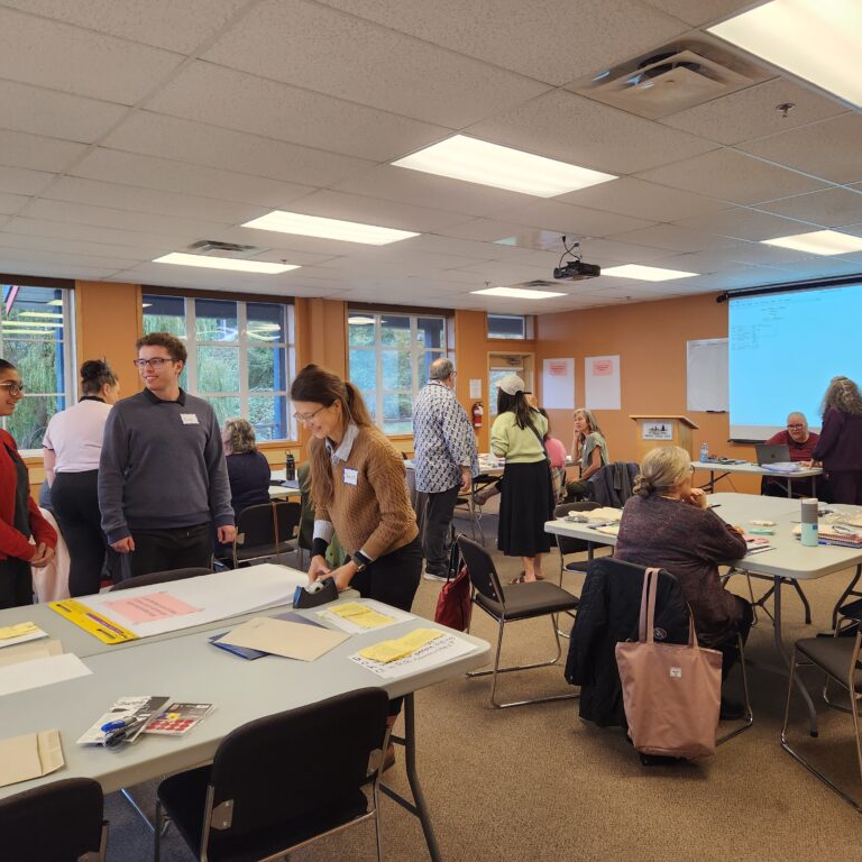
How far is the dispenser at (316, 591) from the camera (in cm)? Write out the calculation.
Edge pixels: (292, 601), (337, 587)
Physical size: about 17.1 cm
Apparent size = sqrt((337 - 292)^2 + (601 - 587)^2) = 47 px
Focal length: about 760 px
Distance from the camera = focal length * physical size / apparent size = 760 * 17.1 / 47 = 276.5 cm
